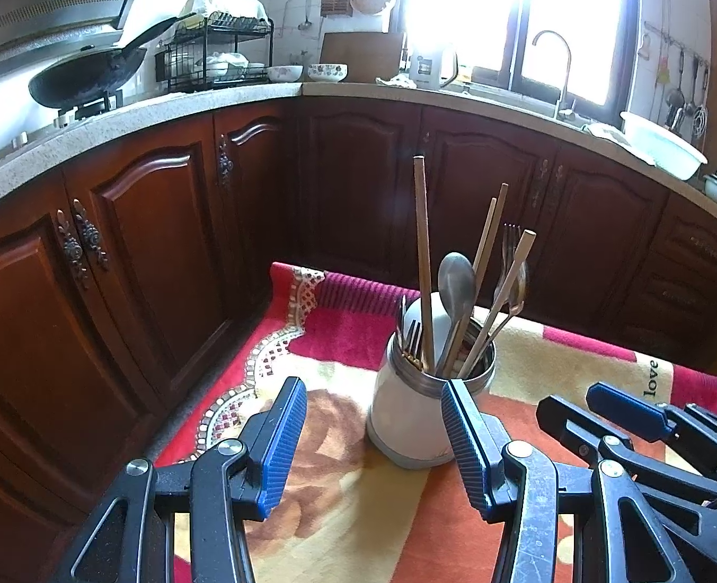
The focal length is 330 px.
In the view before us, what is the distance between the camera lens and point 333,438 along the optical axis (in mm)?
301

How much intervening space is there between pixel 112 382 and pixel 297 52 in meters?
1.591

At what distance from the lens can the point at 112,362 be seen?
54.1 cm

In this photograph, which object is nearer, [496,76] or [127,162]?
[127,162]

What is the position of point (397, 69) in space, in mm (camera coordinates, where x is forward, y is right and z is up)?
(1197, 160, 986)

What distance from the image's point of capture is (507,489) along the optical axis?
0.214 ft

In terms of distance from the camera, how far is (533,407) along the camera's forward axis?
1.073ft

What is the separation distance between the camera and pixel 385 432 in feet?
0.887

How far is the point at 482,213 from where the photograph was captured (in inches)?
37.34

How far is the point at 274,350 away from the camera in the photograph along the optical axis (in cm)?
39.7

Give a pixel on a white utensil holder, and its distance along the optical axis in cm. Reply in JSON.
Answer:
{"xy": [412, 418], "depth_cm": 23.8}

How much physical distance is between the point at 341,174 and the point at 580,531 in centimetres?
109.4

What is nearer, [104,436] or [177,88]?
[104,436]

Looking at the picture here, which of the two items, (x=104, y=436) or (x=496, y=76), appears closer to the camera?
(x=104, y=436)

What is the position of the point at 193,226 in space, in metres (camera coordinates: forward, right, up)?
(0.711, -0.399, 0.161)

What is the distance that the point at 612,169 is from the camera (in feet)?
2.259

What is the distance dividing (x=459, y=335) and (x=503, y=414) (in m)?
0.140

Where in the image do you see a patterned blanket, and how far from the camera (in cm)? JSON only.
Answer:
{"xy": [356, 535], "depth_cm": 22.1}

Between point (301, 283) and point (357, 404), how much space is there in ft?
0.606
